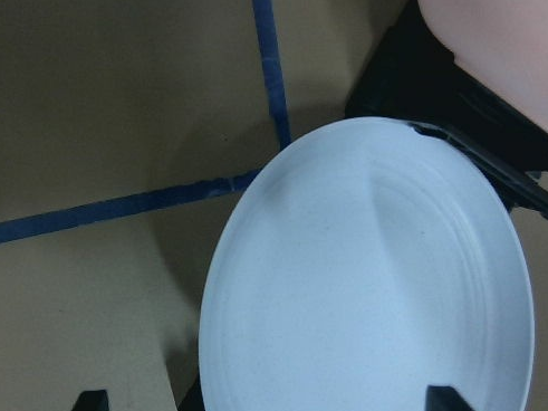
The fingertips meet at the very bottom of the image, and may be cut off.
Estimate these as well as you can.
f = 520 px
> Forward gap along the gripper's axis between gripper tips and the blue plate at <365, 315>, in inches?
Around 4.4 in.
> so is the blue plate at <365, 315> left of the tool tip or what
No.
